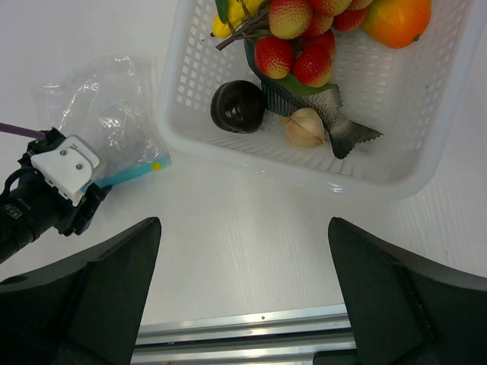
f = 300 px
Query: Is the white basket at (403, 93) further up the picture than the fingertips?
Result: Yes.
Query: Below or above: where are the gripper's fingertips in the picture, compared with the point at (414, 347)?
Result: Above.
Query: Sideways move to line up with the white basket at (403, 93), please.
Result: Right 16.9 centimeters.
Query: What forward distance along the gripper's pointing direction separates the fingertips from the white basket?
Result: 19.5 centimeters.
